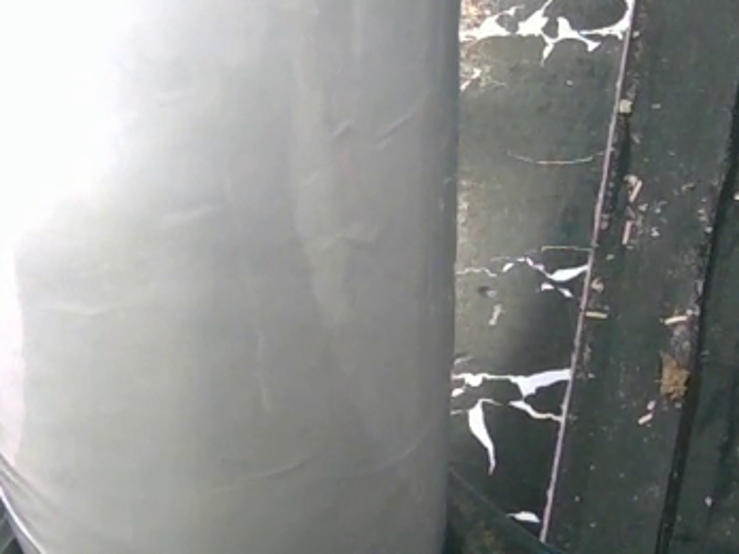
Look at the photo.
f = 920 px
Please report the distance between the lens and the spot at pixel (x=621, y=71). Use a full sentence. The camera is separated from the spot at pixel (x=621, y=71) by 0.312 m.
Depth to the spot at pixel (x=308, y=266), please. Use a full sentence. As far as I can tell, the spot at pixel (x=308, y=266) is 0.075 m from the camera.
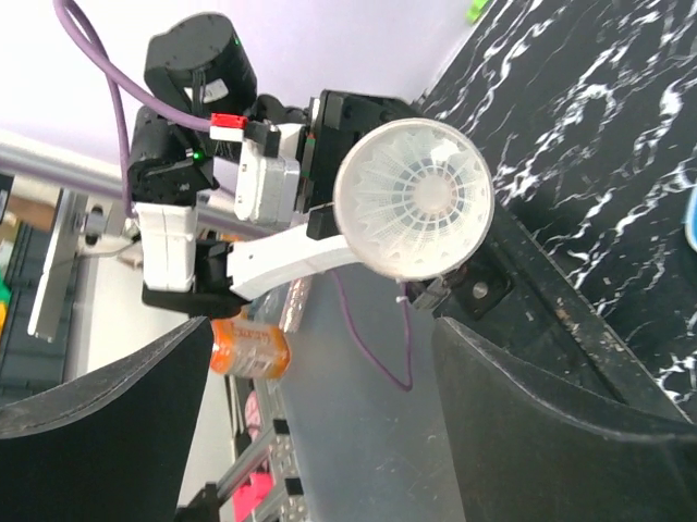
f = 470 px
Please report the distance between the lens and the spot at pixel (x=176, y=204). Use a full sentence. The camera is separated from the spot at pixel (x=176, y=204) by 0.417 m.
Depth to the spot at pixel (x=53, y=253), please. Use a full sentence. As far as I can tell, the spot at pixel (x=53, y=253) is 0.794 m from the camera.
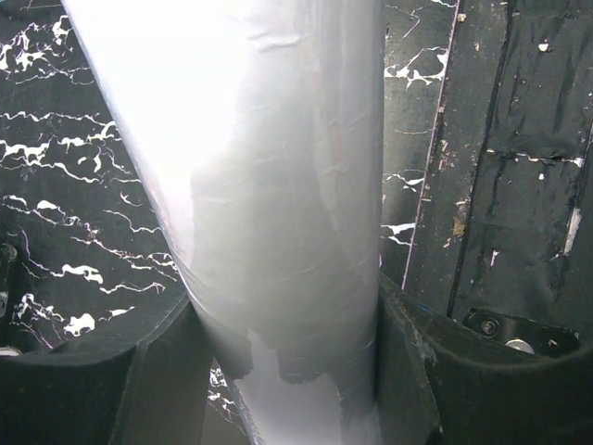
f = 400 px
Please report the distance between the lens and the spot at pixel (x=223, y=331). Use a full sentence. The camera is separated from the spot at pixel (x=223, y=331) by 0.100 m.
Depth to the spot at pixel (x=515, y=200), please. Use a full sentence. As far as I can tell, the spot at pixel (x=515, y=200) is 0.280 m from the camera.
